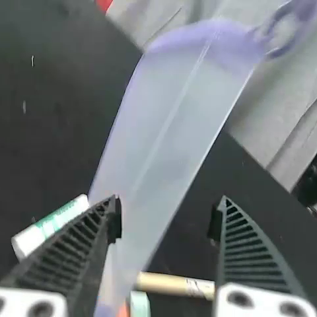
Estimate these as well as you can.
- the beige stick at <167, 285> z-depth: 28.6 cm
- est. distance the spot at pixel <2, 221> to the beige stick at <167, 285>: 16.2 cm
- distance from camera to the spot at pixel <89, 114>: 40.4 cm
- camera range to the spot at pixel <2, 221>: 26.3 cm
